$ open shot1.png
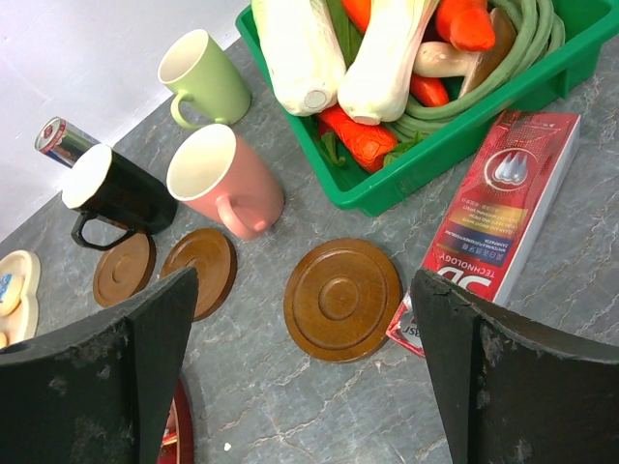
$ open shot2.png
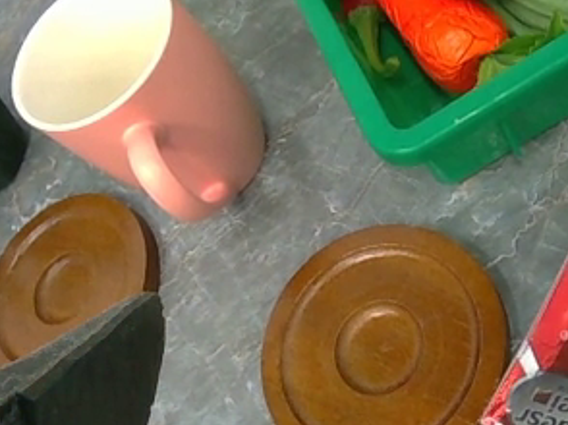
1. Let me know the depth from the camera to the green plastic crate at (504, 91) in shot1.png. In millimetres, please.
I'd say 270 mm.
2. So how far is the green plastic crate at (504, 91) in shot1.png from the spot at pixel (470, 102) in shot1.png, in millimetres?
Roughly 28 mm.
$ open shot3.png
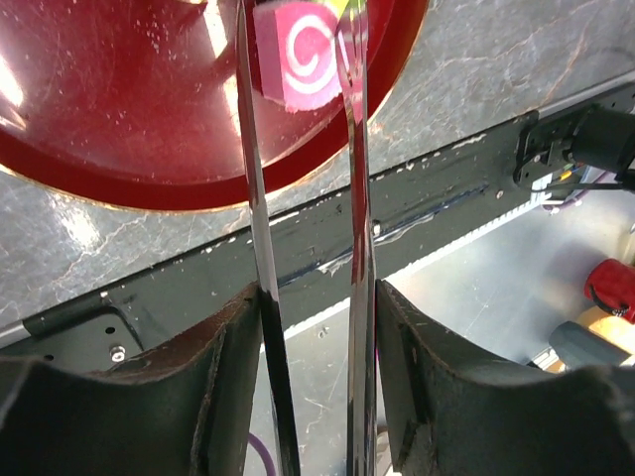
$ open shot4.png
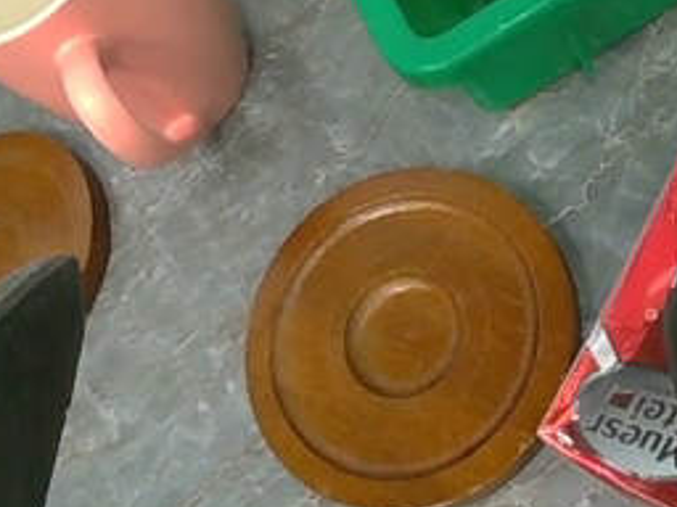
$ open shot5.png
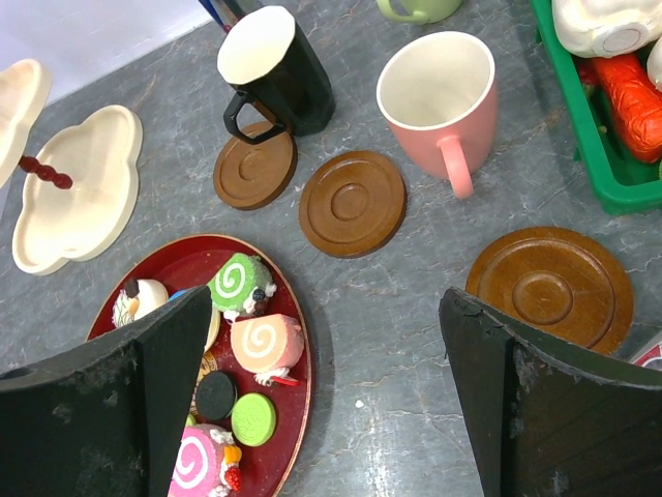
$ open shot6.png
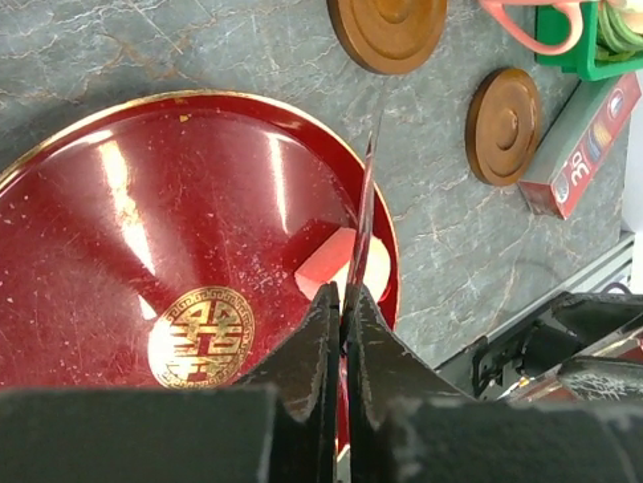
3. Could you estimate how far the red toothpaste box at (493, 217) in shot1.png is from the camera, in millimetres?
261 mm or so.
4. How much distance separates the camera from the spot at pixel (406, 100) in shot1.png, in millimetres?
It's roughly 321 mm from the lens.
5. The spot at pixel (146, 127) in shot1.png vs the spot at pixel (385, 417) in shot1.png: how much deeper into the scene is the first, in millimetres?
Depth difference is 363 mm.
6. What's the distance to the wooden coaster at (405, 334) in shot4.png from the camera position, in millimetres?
That's 327 mm.
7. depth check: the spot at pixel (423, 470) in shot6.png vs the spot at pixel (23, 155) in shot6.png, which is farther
The farther one is the spot at pixel (23, 155) in shot6.png.
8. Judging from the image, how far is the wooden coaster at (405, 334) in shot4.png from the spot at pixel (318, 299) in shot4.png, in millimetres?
About 33 mm.
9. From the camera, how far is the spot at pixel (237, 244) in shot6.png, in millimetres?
It's about 328 mm away.
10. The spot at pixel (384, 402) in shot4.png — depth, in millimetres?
I'd say 321 mm.
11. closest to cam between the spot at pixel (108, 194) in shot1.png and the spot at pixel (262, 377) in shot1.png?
The spot at pixel (262, 377) in shot1.png is closer to the camera.
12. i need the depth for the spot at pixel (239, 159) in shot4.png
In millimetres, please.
Estimated at 388 mm.
